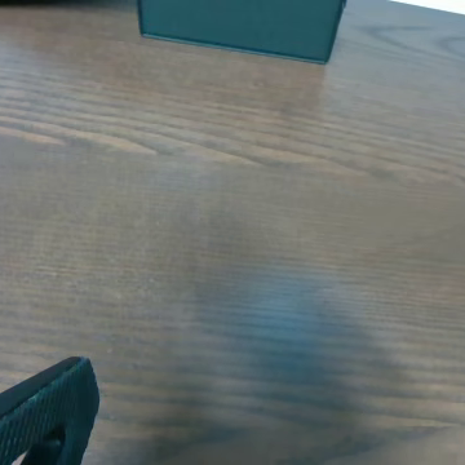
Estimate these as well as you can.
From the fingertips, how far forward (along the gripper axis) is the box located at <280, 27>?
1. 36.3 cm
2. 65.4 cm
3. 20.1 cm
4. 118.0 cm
1

